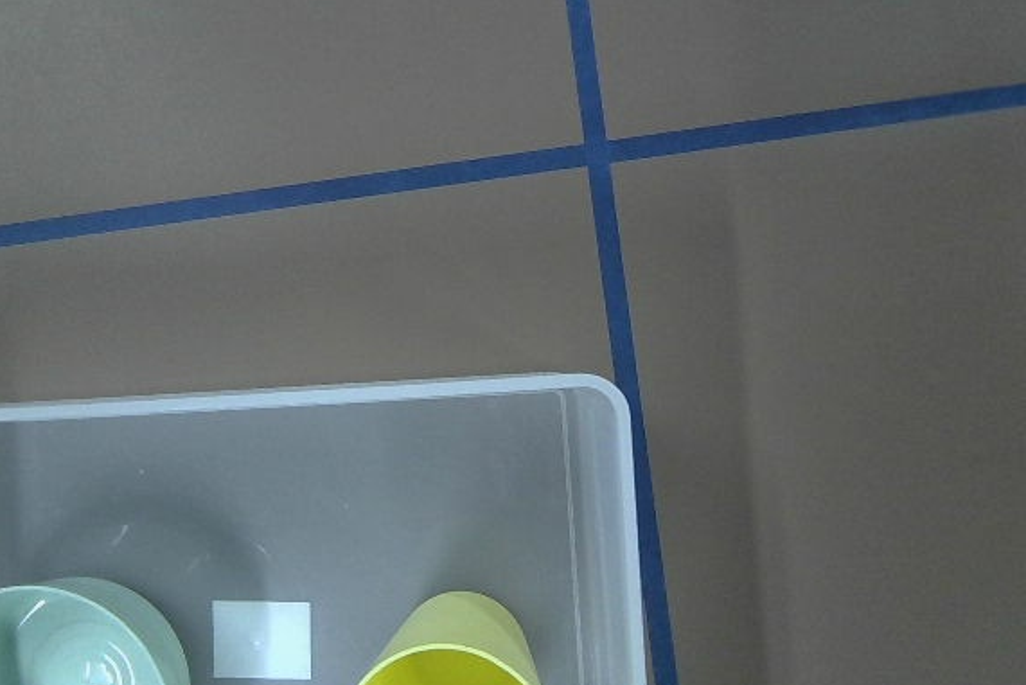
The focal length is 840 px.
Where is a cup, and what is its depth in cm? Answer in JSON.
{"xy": [446, 680], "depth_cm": 36.3}
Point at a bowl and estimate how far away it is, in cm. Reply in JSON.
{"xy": [49, 658], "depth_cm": 38.5}
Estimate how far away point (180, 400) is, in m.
0.378
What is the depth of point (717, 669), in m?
0.361
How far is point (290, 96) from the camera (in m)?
0.376
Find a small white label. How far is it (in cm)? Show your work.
Pixel: (265, 639)
Endpoints: (212, 640), (311, 640)
Apparent size = 311 − 212 = 99 px
Real size ≈ 4.6 cm
Distance from the camera = focal length × real size ÷ apparent size = 840 × 4.6 ÷ 99 = 39.0 cm
